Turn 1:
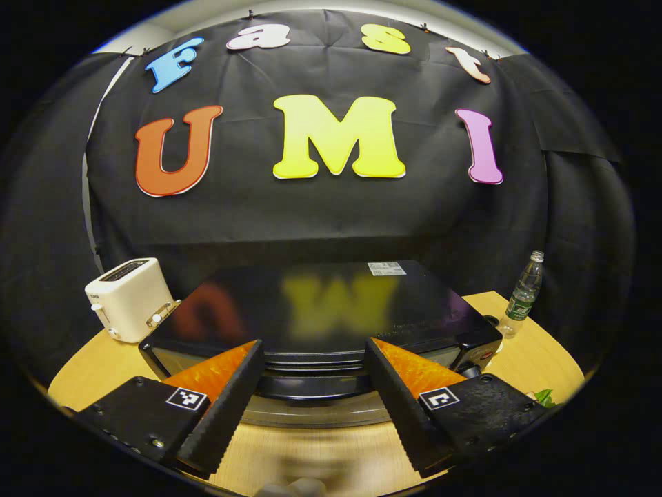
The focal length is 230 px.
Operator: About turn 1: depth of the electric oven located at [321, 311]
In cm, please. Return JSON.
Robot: {"estimate_cm": 18.8}
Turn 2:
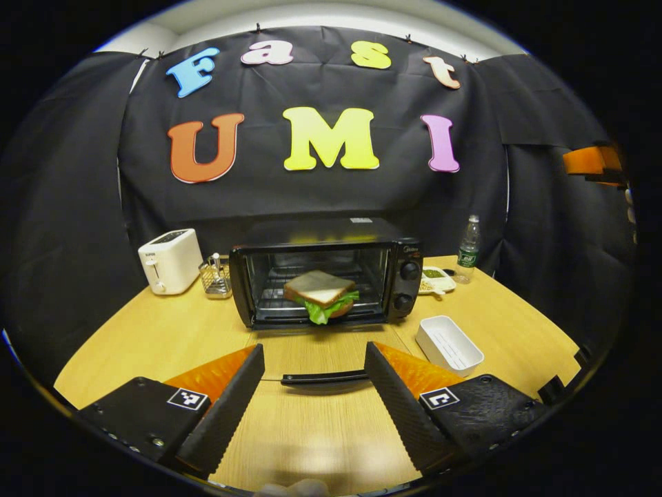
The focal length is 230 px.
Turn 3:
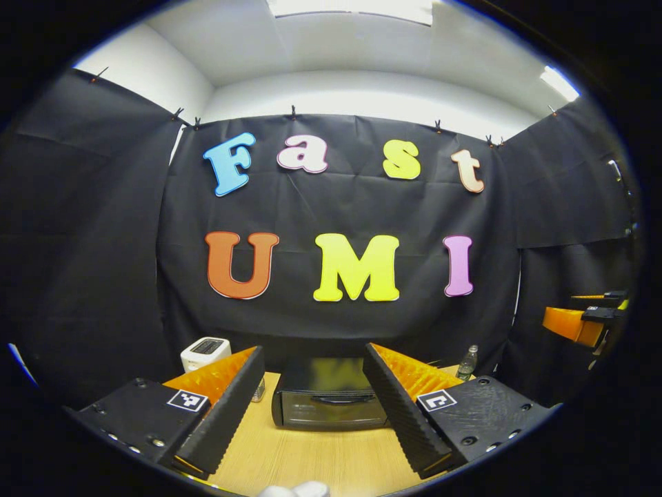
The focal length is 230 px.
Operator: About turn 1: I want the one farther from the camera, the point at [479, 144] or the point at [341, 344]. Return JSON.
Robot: {"estimate": "point at [479, 144]"}
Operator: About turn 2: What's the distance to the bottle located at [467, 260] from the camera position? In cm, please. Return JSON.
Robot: {"estimate_cm": 50.1}
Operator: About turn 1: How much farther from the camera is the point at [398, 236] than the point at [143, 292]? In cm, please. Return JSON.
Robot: {"estimate_cm": 19.1}
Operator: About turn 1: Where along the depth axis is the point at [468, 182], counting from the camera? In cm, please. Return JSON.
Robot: {"estimate_cm": 49.8}
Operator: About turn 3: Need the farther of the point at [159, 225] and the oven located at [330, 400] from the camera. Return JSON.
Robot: {"estimate": "point at [159, 225]"}
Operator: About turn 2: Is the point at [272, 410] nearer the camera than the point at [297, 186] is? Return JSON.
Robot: {"estimate": true}
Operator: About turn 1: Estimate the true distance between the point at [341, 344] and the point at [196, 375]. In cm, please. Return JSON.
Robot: {"estimate_cm": 10.1}
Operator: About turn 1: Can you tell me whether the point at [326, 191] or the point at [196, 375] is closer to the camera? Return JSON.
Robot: {"estimate": "point at [196, 375]"}
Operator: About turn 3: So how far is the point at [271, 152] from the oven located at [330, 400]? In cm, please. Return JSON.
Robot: {"estimate_cm": 98.4}
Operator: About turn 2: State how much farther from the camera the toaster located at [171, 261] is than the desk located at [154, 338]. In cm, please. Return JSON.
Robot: {"estimate_cm": 14.1}
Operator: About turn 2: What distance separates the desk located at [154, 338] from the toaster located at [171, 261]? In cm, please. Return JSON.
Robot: {"estimate_cm": 22.2}
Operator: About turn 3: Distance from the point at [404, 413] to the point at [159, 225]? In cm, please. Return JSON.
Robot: {"estimate_cm": 102.0}
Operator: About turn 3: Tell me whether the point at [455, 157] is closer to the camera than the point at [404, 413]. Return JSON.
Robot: {"estimate": false}
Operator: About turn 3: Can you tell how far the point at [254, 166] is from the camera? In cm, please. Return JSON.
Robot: {"estimate_cm": 82.4}
